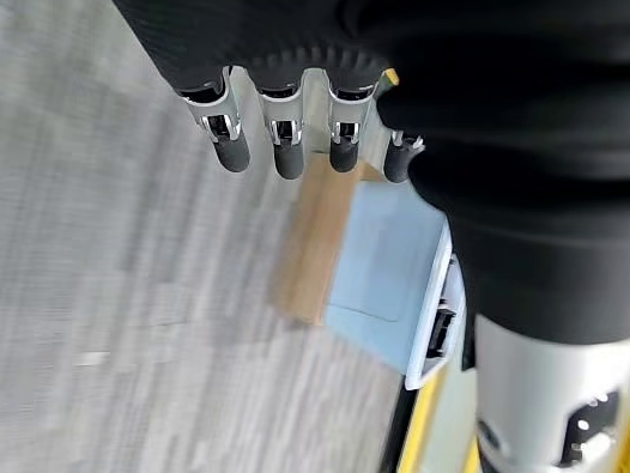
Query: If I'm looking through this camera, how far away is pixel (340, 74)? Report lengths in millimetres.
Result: It's 110 millimetres away.
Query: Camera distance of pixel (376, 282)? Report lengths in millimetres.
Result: About 804 millimetres.
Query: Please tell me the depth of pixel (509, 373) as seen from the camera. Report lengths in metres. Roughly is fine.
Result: 0.07 metres from the camera.
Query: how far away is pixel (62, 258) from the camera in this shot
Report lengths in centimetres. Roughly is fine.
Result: Pixel (62, 258) sits about 52 centimetres away.
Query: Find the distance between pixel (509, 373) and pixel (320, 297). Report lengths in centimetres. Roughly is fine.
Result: It's about 81 centimetres.
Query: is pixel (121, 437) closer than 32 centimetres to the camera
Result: no
